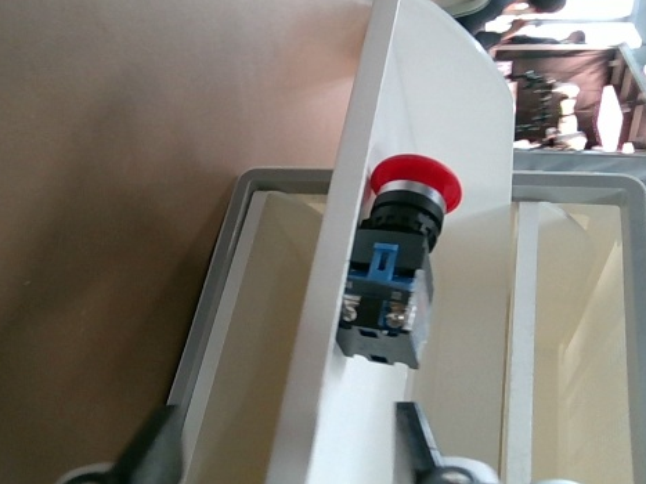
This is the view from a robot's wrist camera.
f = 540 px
**How far ahead, along the approach direction, is the red-capped button at (400, 168) from the gripper fingers, in inches?**
2.5 in

**Does reaching the red-capped button at (400, 168) mean moving the hand left or right?**
Right

